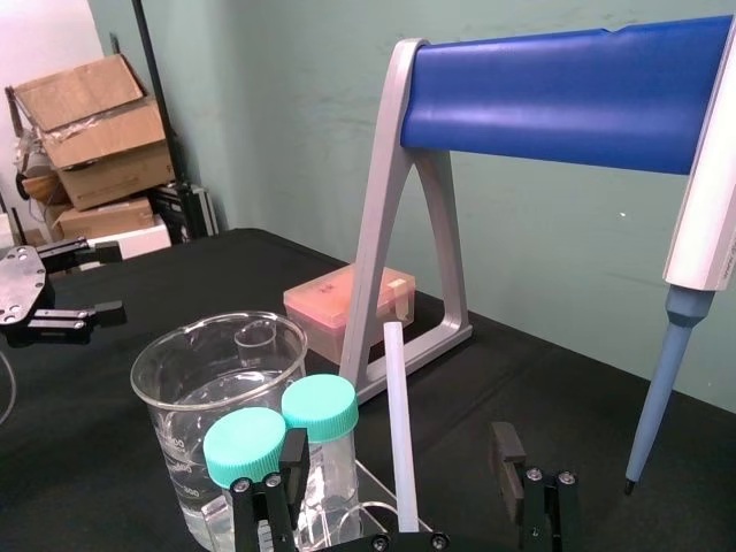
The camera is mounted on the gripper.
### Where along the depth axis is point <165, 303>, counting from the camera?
Roughly 584 mm.

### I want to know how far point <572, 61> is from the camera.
Roughly 238 mm.

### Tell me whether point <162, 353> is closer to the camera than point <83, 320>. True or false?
True.

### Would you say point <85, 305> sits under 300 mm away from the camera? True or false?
False.

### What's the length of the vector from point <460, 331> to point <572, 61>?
Roughly 275 mm.

